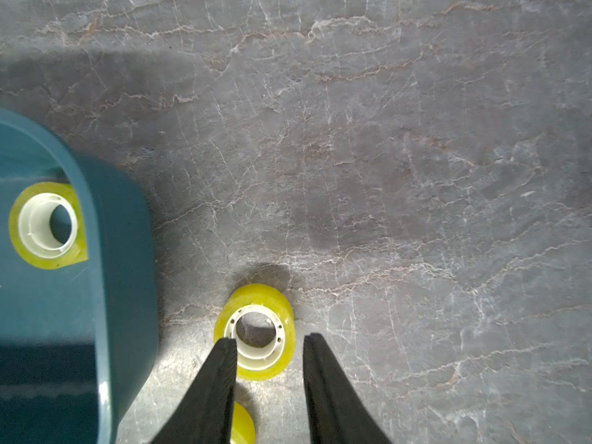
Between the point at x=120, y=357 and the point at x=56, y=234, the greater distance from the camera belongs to the point at x=56, y=234.
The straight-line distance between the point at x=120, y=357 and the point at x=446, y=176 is 20 cm.
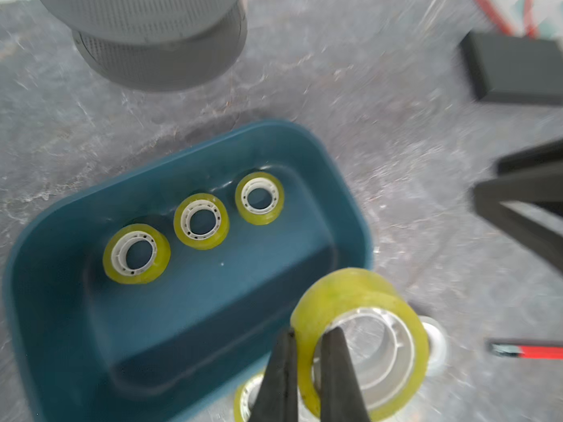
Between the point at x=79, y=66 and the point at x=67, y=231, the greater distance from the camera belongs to the point at x=79, y=66.
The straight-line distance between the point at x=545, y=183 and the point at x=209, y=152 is 22 cm.
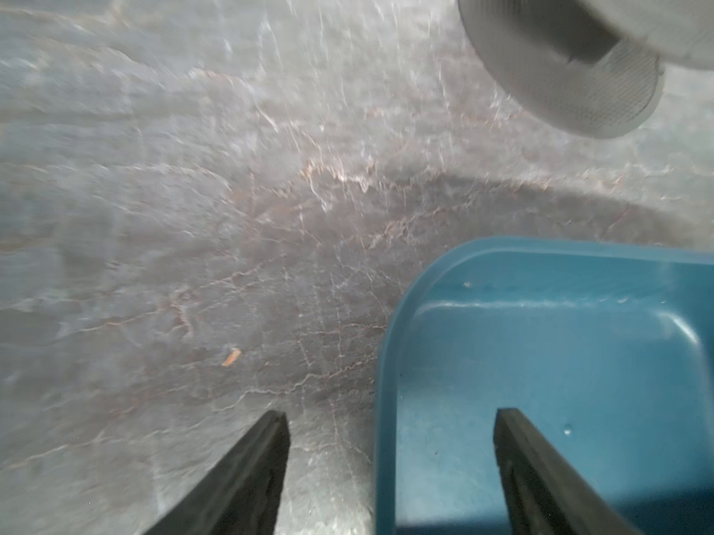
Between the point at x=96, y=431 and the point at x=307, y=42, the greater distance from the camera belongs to the point at x=307, y=42.
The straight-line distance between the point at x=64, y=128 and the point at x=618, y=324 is 32 cm.
